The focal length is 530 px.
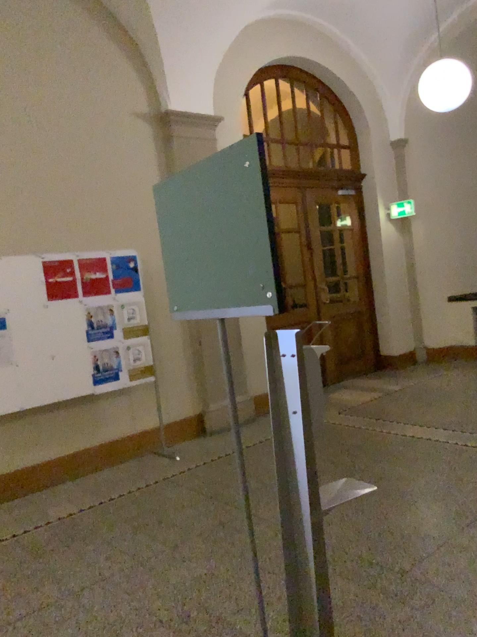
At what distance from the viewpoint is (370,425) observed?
4.94 m

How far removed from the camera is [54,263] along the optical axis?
14.4 feet

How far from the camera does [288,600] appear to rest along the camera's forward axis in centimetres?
227

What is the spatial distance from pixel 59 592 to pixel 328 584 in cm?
161

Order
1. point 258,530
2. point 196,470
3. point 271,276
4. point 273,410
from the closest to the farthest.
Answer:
1. point 271,276
2. point 273,410
3. point 258,530
4. point 196,470

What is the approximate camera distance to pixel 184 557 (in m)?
3.00

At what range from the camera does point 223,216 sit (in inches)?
50.9

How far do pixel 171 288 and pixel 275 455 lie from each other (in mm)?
596

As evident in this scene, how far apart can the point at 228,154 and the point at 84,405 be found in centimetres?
391

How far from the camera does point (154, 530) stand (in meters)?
3.38

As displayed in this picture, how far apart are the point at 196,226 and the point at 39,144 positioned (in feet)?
12.6

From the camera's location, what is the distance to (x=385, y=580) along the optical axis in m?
2.55

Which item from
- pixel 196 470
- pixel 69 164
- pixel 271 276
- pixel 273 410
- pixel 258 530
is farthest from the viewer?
pixel 69 164

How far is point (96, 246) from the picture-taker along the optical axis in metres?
4.89

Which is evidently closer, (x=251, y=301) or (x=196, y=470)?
(x=251, y=301)

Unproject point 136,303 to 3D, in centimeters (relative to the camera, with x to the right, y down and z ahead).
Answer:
(-93, -7, 491)

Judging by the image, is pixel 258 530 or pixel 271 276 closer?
pixel 271 276

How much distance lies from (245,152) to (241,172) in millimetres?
46

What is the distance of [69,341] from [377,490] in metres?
2.68

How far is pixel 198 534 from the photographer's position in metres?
3.24

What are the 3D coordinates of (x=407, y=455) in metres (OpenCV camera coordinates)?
(1.32, 1.11, 4.12)

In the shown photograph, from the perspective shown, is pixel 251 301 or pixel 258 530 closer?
pixel 251 301

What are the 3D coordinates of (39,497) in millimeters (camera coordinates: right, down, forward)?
(-1554, 1461, 4184)
